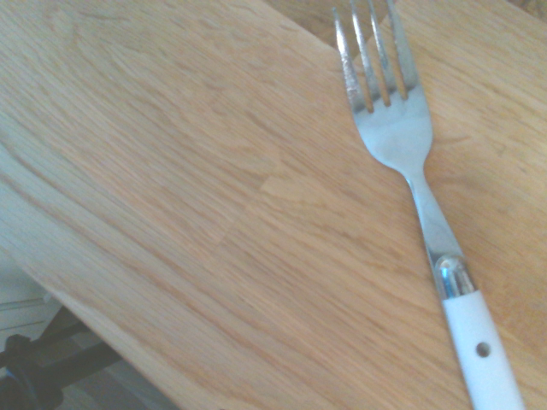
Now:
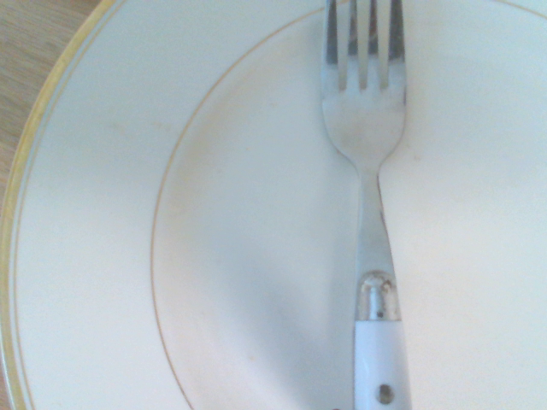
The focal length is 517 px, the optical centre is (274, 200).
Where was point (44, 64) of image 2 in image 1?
out of view
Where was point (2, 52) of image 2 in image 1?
out of view
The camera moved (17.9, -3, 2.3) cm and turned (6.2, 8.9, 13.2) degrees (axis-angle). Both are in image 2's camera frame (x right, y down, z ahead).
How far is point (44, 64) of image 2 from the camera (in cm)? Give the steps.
In image 1: out of view, so can't triangulate
Depth by eye ≈ 19.2 cm
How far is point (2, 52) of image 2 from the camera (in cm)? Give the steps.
In image 1: out of view, so can't triangulate
Depth by eye ≈ 19.3 cm
